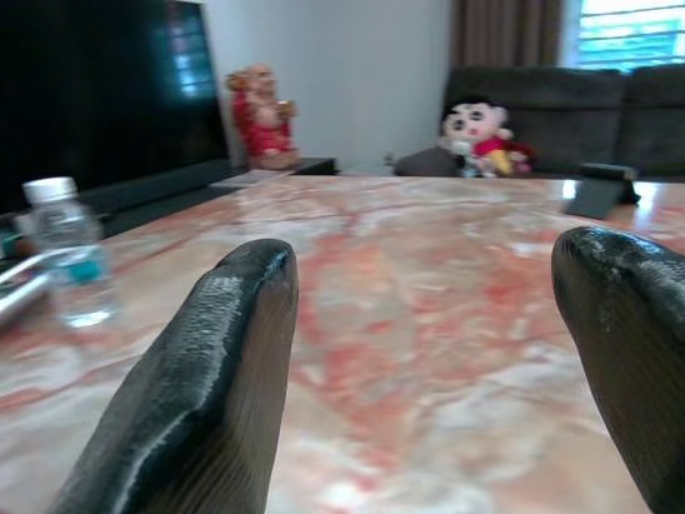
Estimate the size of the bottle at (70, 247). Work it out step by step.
Physical span ≈ 13.9 cm
Edge pixels: (55, 178), (89, 326)
Span in pixels = √((89 − 55)² + (326 − 178)²) = 152 px
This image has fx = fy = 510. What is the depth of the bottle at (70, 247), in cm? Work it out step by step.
Depth = focal length × physical span / span in pixels = 510 × 13.9 / 152 = 46.6 cm
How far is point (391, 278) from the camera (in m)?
0.546
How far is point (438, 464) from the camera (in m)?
0.289
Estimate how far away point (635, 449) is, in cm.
7.4
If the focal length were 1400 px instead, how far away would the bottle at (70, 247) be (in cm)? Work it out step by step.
Depth = focal length × physical span / span in pixels = 1400 × 13.9 / 152 = 128.0 cm
